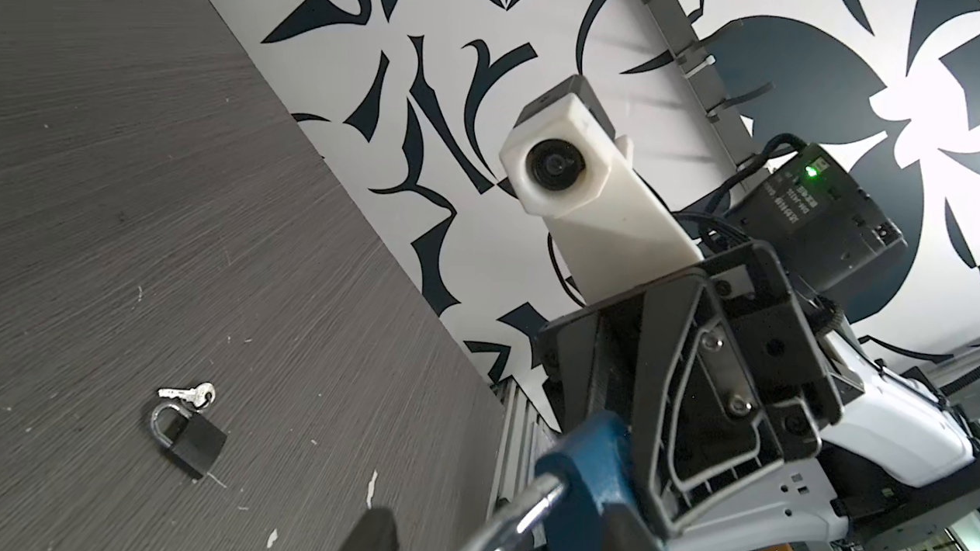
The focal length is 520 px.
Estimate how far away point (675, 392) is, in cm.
15.0
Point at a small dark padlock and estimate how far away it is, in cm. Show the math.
Position in the image: (198, 440)
Edge pixels: (153, 410), (215, 458)
Apparent size = √((215 − 153)² + (458 − 410)²) = 78 px
Real size ≈ 5.1 cm
Distance from the camera = focal length × real size ÷ apparent size = 520 × 5.1 ÷ 78 = 34.0 cm
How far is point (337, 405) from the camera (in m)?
0.49
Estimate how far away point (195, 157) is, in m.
0.49
